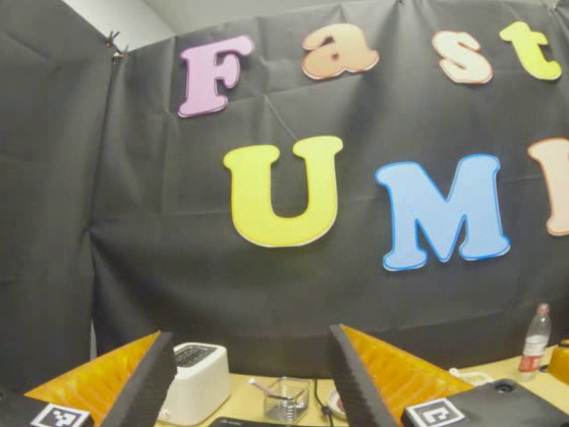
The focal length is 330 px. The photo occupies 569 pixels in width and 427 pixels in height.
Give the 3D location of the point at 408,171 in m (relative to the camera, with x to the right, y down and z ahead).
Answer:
(0.355, -0.128, 0.872)

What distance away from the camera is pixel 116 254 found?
1.014 meters

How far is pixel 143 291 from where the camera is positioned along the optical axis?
980mm

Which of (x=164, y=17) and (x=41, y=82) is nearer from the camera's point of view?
(x=41, y=82)

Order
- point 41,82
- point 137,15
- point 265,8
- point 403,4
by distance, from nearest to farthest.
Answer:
point 41,82
point 403,4
point 137,15
point 265,8

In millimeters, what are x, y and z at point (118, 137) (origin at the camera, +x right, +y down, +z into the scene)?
(-623, -324, 1083)

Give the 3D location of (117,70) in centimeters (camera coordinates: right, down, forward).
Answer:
(-72.5, -71.3, 117.2)

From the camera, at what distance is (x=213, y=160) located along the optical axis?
1.002 m

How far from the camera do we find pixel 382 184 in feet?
2.895

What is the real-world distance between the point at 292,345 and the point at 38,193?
36.28 inches

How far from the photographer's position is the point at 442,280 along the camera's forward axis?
31.92 inches

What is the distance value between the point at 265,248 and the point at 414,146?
0.547 m

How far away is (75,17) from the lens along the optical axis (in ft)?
3.004

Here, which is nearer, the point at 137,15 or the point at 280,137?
the point at 280,137

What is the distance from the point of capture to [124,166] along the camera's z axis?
1.061 m

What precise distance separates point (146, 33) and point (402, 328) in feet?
9.107

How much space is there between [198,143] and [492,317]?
1105 mm

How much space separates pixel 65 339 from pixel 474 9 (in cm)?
195.5

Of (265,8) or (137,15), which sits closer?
(137,15)

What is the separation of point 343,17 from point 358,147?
0.605 m

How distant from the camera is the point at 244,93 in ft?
3.367

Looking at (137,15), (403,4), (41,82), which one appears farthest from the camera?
(137,15)

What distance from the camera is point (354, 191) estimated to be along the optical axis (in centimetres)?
89.5
